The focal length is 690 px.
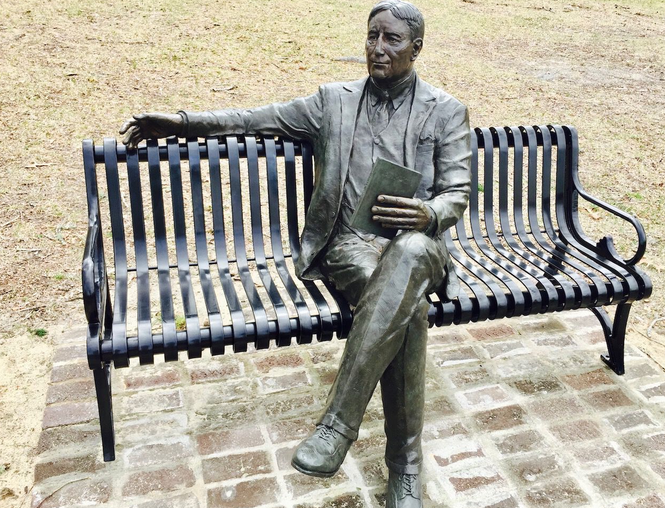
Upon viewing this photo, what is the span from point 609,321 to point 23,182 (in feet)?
16.3

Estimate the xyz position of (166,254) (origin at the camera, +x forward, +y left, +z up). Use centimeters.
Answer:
(372, 89, 0)

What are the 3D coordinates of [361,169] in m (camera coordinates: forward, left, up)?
(3.52, -0.15, 0.43)

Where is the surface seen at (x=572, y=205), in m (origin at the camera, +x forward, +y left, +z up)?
(4.29, -1.49, 0.30)

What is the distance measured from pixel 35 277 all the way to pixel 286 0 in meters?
8.00

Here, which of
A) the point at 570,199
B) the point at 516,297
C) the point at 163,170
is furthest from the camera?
the point at 163,170

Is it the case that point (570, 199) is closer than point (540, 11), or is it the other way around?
point (570, 199)

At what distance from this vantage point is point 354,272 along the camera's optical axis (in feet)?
10.6

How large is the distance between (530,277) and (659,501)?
1338mm

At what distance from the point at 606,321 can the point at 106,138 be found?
3.04 metres

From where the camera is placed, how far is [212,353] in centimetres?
311

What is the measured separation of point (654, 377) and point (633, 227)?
239 centimetres

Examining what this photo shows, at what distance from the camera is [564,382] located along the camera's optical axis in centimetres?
388

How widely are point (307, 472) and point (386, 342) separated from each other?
589 millimetres

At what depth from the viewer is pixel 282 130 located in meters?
3.71

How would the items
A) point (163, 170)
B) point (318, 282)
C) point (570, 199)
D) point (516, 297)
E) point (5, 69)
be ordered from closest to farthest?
point (516, 297)
point (570, 199)
point (318, 282)
point (163, 170)
point (5, 69)

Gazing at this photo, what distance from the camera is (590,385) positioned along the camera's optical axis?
3867mm

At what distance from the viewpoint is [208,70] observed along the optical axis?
28.3ft

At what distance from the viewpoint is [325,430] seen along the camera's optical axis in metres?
2.74

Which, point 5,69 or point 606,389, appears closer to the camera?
point 606,389

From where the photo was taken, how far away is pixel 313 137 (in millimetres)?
3700

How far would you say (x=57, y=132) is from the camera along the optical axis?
7012mm

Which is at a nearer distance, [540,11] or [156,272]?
[156,272]
